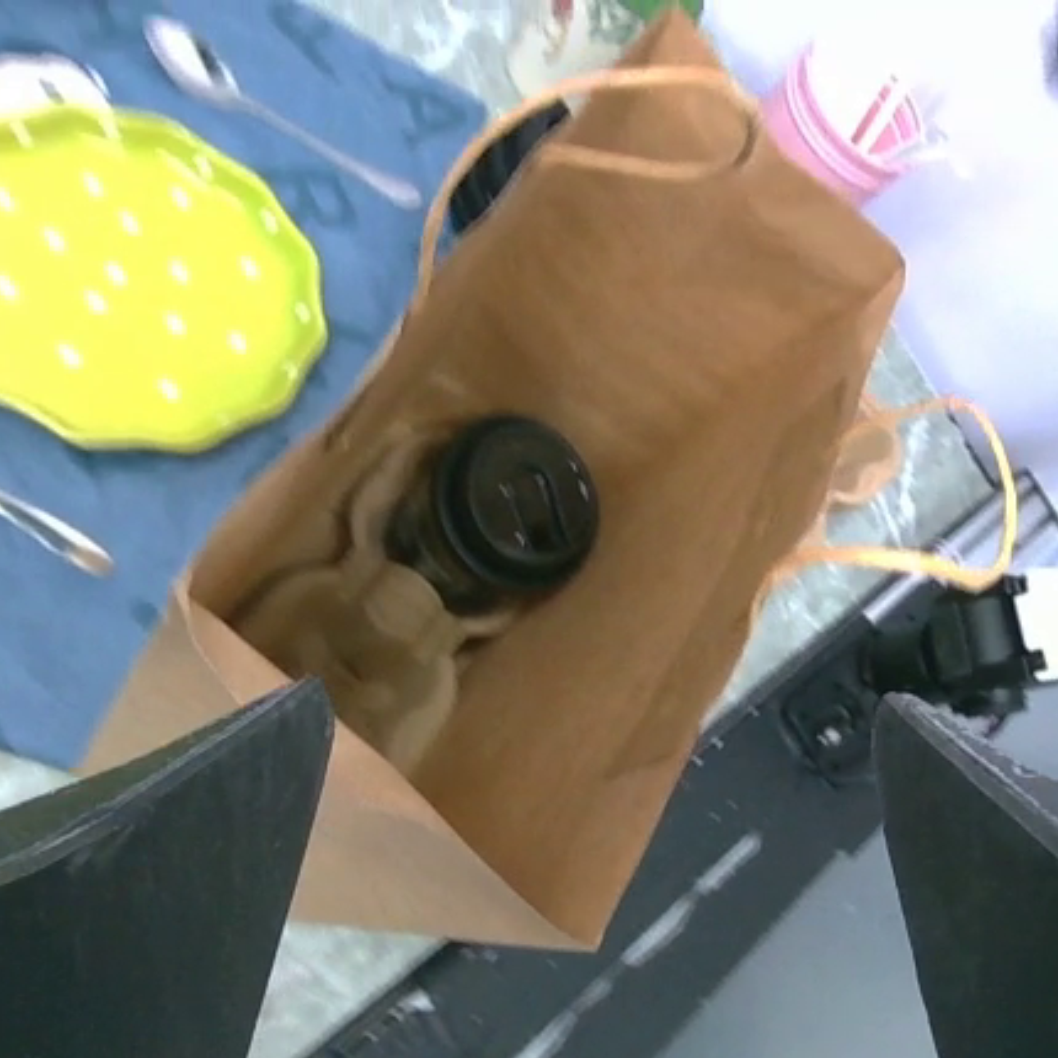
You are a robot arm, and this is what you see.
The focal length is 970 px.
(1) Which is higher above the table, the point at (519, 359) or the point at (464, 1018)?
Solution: The point at (519, 359).
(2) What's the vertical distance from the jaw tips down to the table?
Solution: 15.0 inches.
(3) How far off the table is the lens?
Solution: 20.1 inches.
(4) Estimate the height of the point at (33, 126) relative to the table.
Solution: 0.8 inches.
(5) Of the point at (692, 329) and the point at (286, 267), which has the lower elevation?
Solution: The point at (286, 267).
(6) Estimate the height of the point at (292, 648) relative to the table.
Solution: 1.1 inches.
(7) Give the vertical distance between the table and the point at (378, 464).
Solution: 1.7 inches.
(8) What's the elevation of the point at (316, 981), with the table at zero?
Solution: 0.0 inches.
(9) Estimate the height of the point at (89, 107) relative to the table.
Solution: 1.0 inches.
